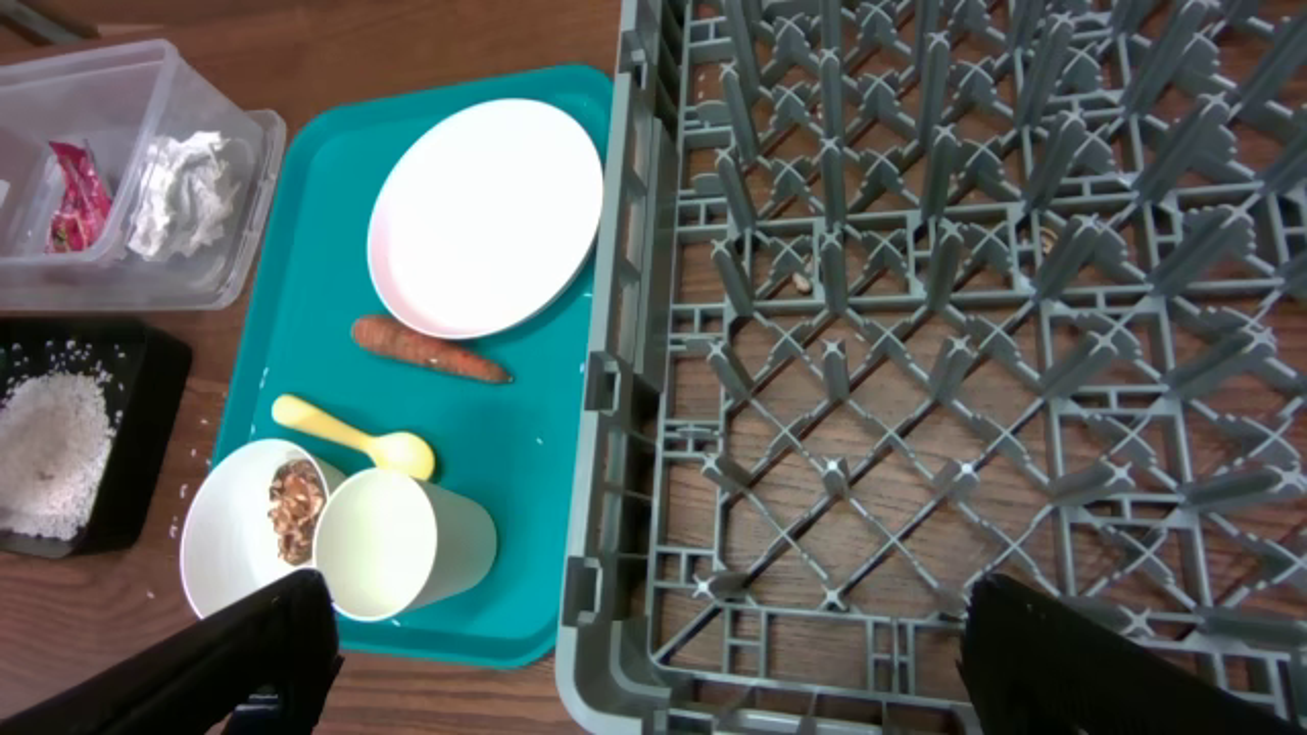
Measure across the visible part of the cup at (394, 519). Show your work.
True size ≈ 7.6 cm
Edges: (377, 468), (424, 605)
Size in the image = √((424 - 377)² + (605 - 468)²) = 145 px
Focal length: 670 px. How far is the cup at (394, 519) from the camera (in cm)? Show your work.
Distance from the camera = focal length × true size / size in the image = 670 × 7.6 / 145 = 35.1 cm
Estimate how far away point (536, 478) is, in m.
0.415
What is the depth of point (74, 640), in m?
0.499
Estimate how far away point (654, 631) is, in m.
0.356
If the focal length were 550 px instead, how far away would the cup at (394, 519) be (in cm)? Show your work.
Distance from the camera = focal length × true size / size in the image = 550 × 7.6 / 145 = 28.8 cm
